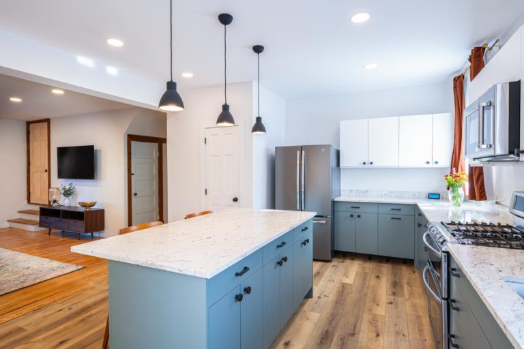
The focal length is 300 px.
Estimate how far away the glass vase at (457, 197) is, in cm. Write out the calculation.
Opposite edges: (456, 187), (456, 206)
Physical size ~ 22.4 cm
Size in pixels = 206 - 187 = 19 px
Distance = focal length * physical size / size in pixels = 300 * 22.4 / 19 = 353.7 cm
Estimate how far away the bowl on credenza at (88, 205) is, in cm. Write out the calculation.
Opposite edges: (78, 204), (96, 203)
Physical size ~ 36.1 cm
Size in pixels = sqrt((96 - 78)**2 + (204 - 203)**2) = 18 px
Distance = focal length * physical size / size in pixels = 300 * 36.1 / 18 = 601.7 cm
